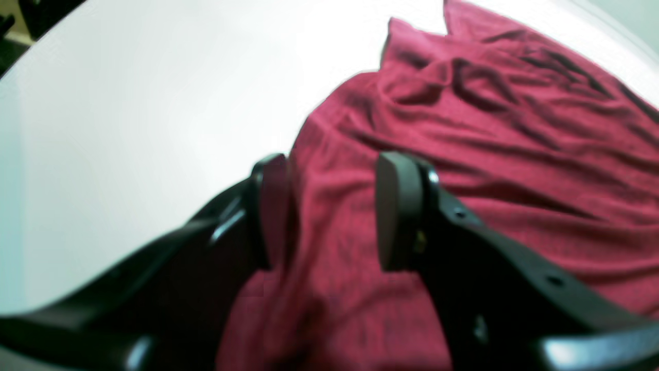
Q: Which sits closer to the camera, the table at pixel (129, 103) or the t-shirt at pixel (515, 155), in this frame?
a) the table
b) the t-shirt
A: a
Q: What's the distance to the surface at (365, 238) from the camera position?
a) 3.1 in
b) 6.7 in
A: b
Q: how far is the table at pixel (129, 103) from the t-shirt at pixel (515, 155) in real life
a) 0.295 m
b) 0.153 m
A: a
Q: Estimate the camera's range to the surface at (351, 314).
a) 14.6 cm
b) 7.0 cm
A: a
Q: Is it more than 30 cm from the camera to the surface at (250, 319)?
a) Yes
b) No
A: b
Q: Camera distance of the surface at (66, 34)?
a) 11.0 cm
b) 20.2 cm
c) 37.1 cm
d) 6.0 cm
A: b
